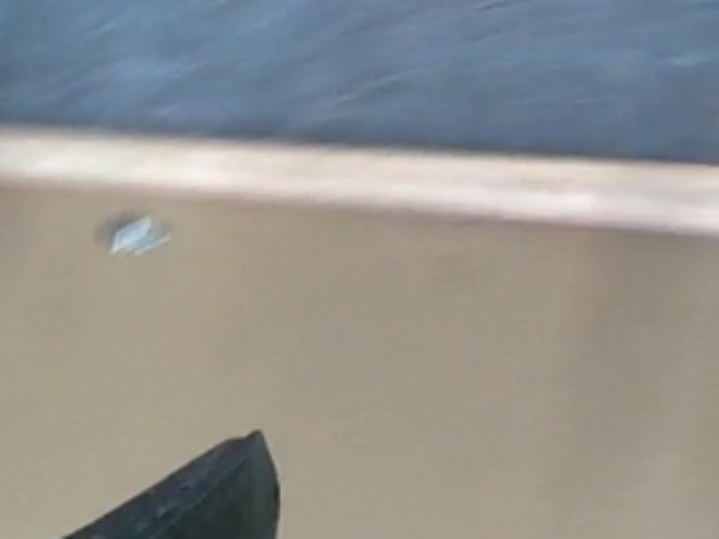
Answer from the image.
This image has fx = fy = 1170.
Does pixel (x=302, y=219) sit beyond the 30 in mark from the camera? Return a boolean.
false
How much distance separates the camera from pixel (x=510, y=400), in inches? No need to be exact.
12 in
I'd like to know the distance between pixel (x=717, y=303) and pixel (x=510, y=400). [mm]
62 mm
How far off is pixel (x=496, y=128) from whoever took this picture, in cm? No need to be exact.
32 cm
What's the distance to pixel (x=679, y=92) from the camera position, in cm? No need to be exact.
29 cm
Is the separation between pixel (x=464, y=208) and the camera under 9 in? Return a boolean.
false
